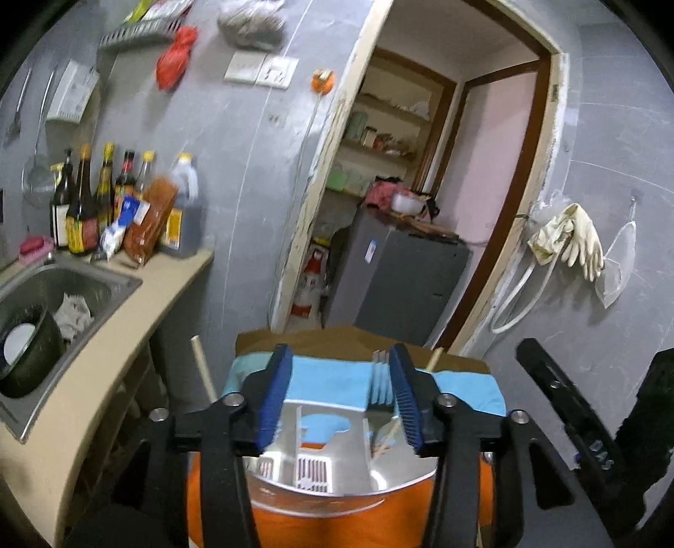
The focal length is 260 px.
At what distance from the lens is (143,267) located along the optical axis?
0.463 meters

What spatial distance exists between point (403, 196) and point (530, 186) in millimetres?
730

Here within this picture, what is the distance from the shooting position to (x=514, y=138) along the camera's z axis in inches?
35.92

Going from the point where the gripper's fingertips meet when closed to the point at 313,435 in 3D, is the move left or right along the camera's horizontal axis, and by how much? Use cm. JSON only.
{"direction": "left", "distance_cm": 2.4}

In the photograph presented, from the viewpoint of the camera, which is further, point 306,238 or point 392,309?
point 392,309

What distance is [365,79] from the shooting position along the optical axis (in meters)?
1.499

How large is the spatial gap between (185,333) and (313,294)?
1.069 metres

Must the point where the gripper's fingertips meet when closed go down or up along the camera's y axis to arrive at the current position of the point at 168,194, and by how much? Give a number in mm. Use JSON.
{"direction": "up", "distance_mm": 237}

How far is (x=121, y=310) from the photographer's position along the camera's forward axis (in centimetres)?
33.2

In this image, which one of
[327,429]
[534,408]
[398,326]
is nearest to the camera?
[327,429]

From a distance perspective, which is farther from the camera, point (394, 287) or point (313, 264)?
point (313, 264)

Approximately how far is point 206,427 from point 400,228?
44.87 inches

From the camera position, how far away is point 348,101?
20.73 inches

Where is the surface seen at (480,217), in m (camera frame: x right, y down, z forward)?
(0.745, -0.354, 1.183)

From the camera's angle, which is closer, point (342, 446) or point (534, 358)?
point (534, 358)

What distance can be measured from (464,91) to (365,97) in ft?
2.494

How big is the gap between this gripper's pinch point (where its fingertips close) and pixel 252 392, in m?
0.057

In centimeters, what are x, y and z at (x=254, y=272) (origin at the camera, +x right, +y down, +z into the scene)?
(-23.2, -3.3, 69.3)

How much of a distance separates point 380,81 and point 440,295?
1642mm

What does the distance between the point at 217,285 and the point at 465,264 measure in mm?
1137

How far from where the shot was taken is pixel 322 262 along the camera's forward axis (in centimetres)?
172.2

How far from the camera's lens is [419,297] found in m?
1.240

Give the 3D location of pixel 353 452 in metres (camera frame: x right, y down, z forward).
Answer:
(0.014, 0.154, 0.201)

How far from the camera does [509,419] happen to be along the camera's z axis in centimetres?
6.2

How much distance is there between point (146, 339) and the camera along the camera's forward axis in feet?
1.059

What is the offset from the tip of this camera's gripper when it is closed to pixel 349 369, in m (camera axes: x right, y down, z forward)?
(0.017, 0.096, 0.252)

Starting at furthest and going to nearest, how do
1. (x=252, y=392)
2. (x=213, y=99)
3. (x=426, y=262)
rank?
(x=426, y=262) → (x=213, y=99) → (x=252, y=392)
